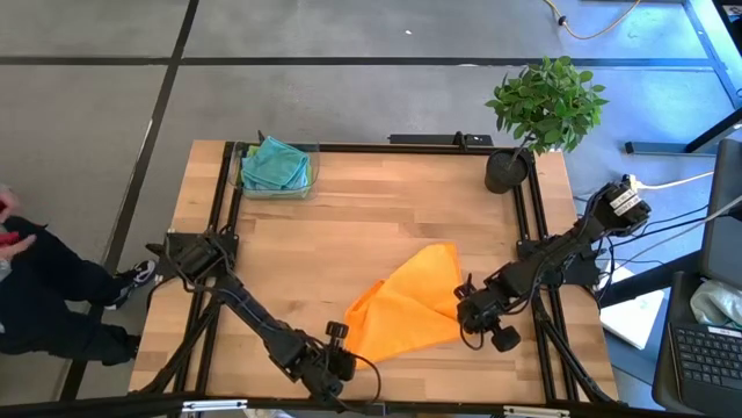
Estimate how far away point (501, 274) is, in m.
0.787
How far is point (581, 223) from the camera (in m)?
0.682
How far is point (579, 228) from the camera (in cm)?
68.5
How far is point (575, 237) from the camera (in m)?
0.693
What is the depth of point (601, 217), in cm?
73.0
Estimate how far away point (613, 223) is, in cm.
70.7
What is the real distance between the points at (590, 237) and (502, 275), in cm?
18.8
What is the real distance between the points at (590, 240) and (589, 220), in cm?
3.8
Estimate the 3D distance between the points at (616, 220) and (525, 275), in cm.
19.7
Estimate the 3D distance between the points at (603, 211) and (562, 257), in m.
0.119
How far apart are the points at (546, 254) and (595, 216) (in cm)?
13.0
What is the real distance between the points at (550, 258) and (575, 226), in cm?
7.9
